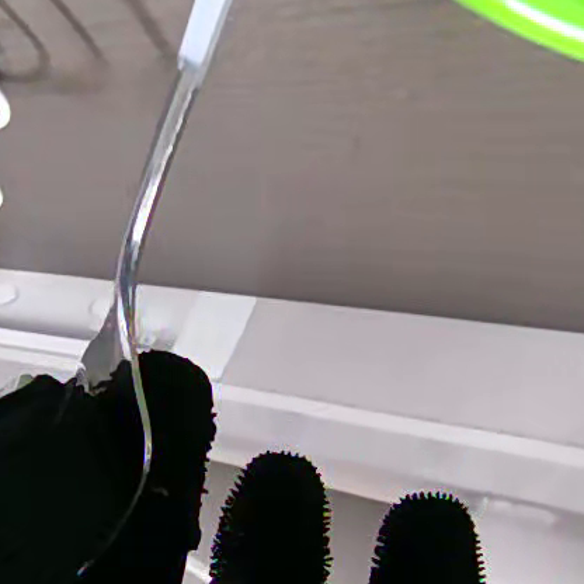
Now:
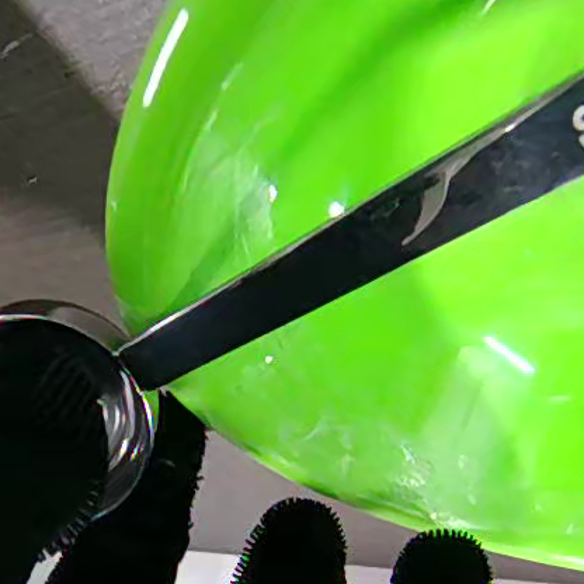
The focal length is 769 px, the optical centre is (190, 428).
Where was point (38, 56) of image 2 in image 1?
out of view
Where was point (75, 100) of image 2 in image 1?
out of view
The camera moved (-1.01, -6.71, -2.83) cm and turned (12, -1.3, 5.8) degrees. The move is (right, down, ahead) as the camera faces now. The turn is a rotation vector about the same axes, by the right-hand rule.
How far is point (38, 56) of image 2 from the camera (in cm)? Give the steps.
Same point in image 1: out of view, so can't triangulate
Depth ≈ 13.5 cm
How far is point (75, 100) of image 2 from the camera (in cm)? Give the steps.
Same point in image 1: out of view, so can't triangulate
Depth ≈ 14.4 cm
